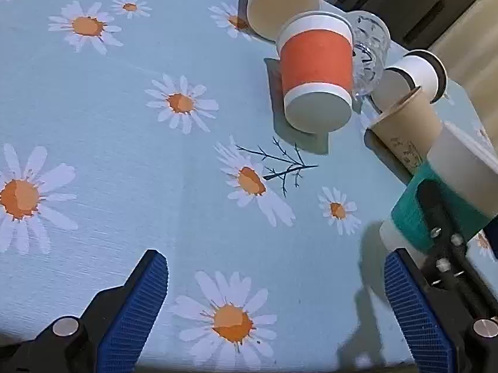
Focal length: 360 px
Moving the brown cup located at <408, 128> away from the photo's centre by pulling: which side is the puller on, left or right? Right.
If the arm picks up the orange-banded cup located at <313, 44> and sets it down on the brown cup located at <408, 128>, is its sideways motion in the image rightward? Yes.
Scanning this photo from bottom to top, which do you reach first, the orange-banded cup located at <313, 44> or the brown cup located at <408, 128>? The brown cup.
